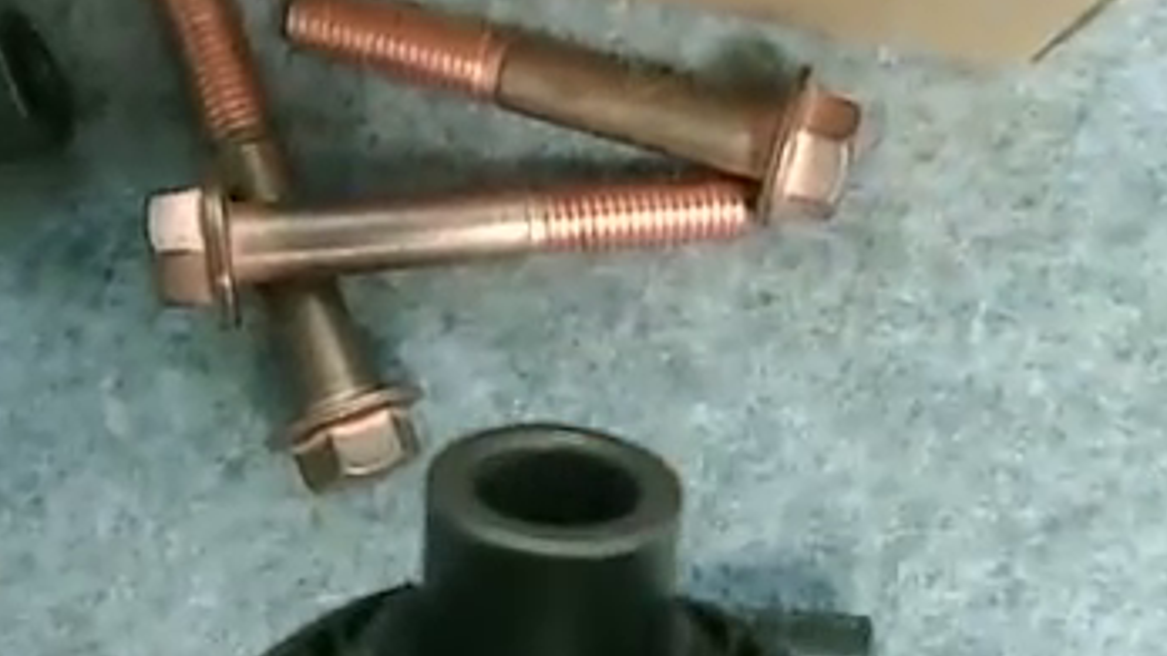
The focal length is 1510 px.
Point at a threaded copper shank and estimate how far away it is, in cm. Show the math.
Pixel: (442, 52)
Edge pixels: (286, 9), (500, 67)
Span in the image = sqrt((500 - 286)^2 + (67 - 9)^2) = 222 px
Real span ≈ 3.0 cm
Depth = focal length * real span / span in the image = 1510 * 3.0 / 222 = 20.4 cm
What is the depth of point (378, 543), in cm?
20.3
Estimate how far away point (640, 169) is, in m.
0.202
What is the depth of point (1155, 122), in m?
0.202
